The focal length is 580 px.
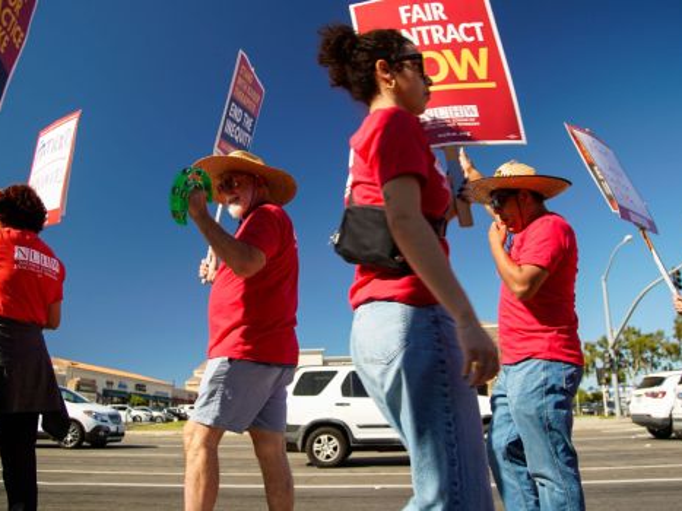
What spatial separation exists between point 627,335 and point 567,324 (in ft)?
190

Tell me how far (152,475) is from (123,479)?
60 cm

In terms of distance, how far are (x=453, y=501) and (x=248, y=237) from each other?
1708 millimetres

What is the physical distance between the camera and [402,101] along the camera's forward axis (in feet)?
6.12

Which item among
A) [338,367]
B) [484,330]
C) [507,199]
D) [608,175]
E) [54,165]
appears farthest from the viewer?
[338,367]

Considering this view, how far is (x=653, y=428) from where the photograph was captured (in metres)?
12.9

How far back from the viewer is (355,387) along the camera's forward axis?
10505mm

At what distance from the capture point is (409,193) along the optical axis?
1563 millimetres

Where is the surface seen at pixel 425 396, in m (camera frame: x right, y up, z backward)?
(0.22, -0.37, -1.52)

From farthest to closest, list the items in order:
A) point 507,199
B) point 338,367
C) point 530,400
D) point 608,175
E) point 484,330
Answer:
1. point 338,367
2. point 608,175
3. point 507,199
4. point 530,400
5. point 484,330

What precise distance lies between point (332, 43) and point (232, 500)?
4.97m

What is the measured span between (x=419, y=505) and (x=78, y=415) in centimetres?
1438

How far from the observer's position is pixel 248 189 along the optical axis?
318cm

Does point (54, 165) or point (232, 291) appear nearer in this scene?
point (232, 291)

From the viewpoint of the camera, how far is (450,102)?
10.4 ft

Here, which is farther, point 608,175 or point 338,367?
point 338,367

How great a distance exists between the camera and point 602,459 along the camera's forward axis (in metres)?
9.47

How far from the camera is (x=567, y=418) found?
254cm

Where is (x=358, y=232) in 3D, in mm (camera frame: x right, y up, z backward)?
(52, 67, -1718)

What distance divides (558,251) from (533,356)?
50cm

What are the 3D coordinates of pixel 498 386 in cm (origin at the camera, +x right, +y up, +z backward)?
(82, -68, -299)

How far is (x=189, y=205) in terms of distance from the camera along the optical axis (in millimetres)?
2512

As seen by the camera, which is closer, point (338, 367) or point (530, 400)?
point (530, 400)
